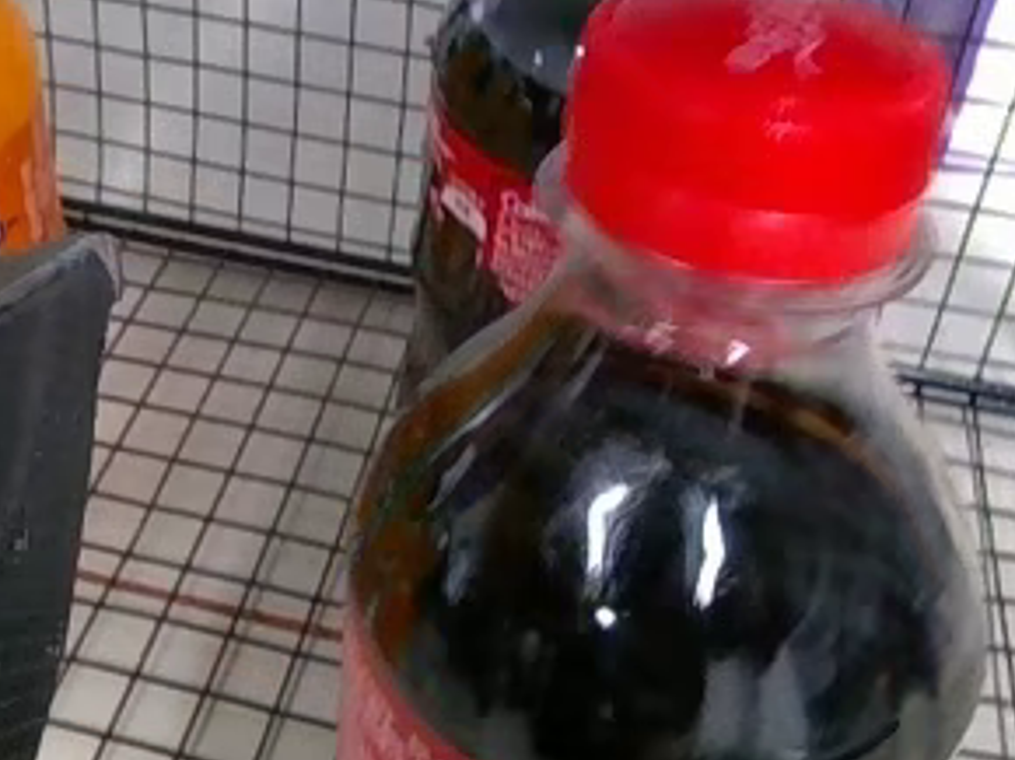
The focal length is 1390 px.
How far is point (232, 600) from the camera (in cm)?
30.2
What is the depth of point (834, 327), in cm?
11.1
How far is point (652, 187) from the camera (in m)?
0.105
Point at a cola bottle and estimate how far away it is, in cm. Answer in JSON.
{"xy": [666, 607], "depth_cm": 11.0}
